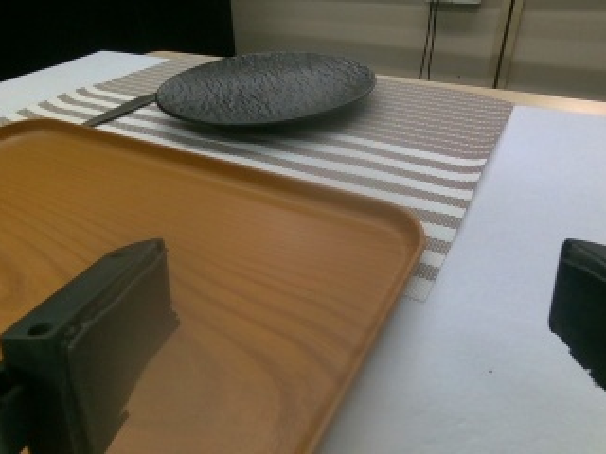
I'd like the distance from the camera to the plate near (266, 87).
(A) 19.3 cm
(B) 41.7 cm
(B)
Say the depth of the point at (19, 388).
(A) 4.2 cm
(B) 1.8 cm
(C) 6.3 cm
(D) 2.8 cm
(C)
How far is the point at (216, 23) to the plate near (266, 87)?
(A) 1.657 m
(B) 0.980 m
(B)
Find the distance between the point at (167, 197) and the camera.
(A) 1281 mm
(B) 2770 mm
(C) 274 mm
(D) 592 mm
(C)
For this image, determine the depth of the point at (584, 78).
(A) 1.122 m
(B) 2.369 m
(A)
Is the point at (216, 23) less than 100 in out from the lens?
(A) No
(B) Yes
(B)
